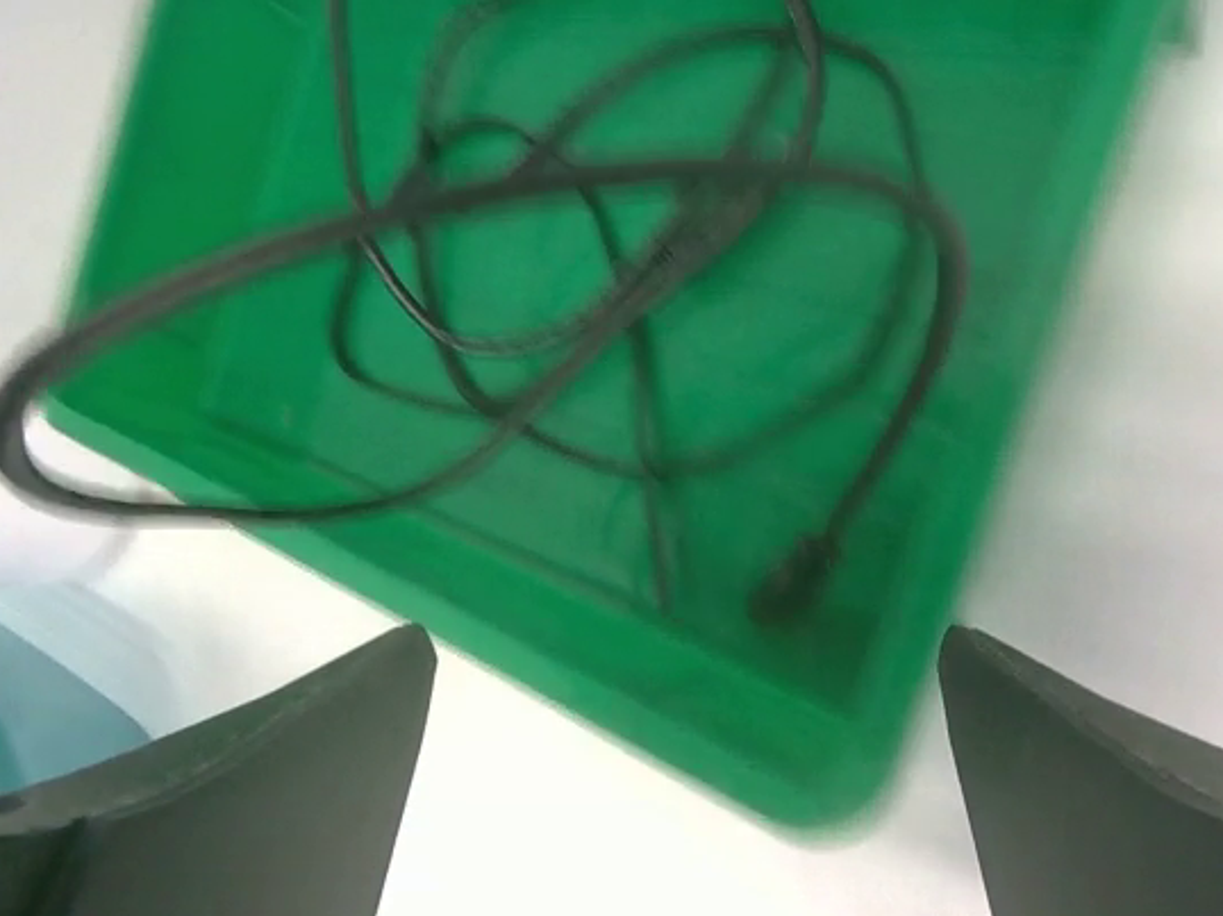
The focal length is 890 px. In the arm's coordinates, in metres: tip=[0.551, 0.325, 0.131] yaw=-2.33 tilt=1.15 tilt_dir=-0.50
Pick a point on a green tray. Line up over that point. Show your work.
Green tray: at (519, 567)
Going straight down, the gripper lands at: (878, 687)
Error right in the image: about -0.119 m
Error up in the image: about 0.043 m
Image right, in the arm's axes = (cos(yaw), sin(yaw)) = (cos(-2.33), sin(-2.33)) = (-0.688, -0.725)
Image up, in the arm's axes = (-sin(yaw), cos(yaw)) = (0.725, -0.688)
Move = error right * image right + error up * image up = -0.119 * (-0.688, -0.725) + 0.043 * (0.725, -0.688) = (0.113, 0.057) m
Target = tip + move = (0.551, 0.325) + (0.113, 0.057) = (0.664, 0.382) m
Length of the move = sqrt(0.113^2 + 0.057^2) = 0.127 m
Lined up before the move (within 0.02 m)? 0.127 >= 0.02, so no
